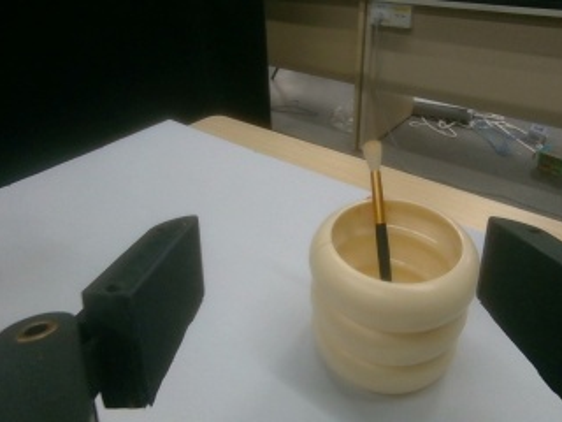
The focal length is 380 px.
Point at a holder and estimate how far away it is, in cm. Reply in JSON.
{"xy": [392, 294], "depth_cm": 20.0}
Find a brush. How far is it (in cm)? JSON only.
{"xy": [378, 218], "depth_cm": 26.0}
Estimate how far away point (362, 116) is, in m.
1.756
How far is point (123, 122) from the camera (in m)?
1.099
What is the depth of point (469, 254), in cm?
21.9
